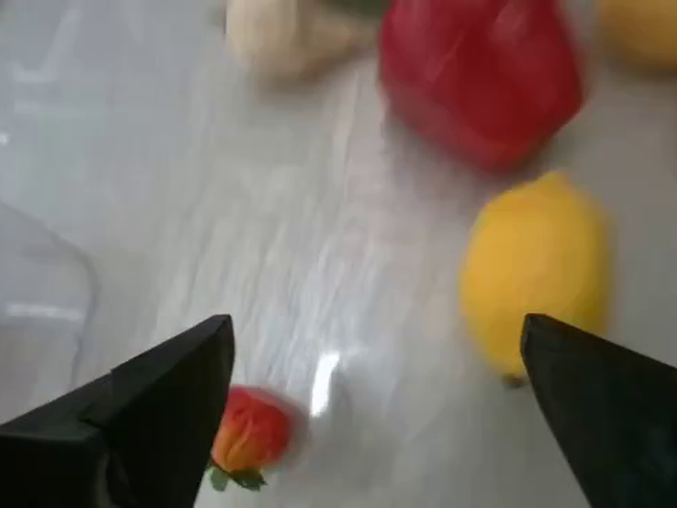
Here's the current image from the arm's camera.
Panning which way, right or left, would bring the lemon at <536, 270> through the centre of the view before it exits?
Right

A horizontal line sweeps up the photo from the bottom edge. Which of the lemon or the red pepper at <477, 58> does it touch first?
The lemon

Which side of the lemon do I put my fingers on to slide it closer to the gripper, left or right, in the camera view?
Right

